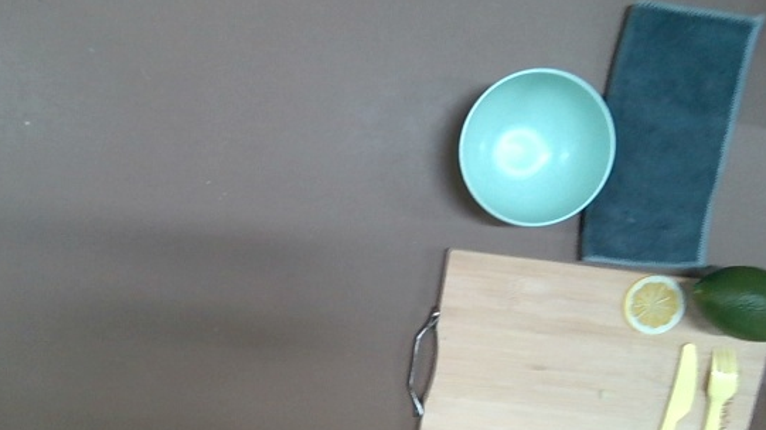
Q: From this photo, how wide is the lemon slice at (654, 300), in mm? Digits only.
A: 57
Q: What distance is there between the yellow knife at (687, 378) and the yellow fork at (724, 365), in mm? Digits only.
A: 36
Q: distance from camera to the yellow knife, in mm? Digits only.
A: 539
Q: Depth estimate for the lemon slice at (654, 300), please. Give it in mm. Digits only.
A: 526
